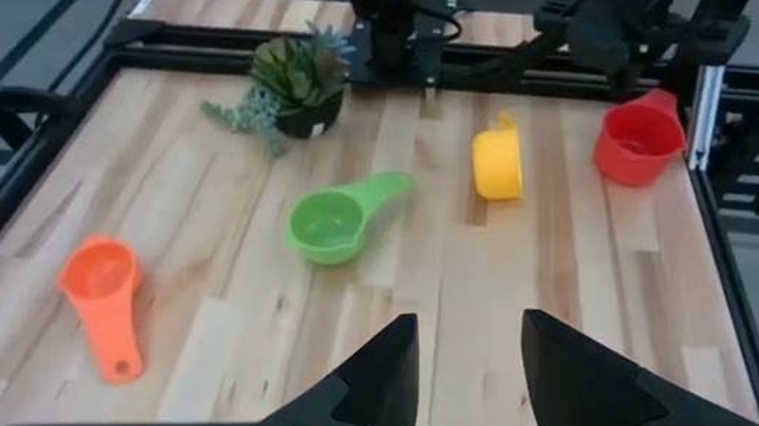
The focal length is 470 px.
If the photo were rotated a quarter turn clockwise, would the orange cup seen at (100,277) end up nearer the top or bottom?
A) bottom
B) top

B

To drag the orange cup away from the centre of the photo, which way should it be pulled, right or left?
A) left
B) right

A

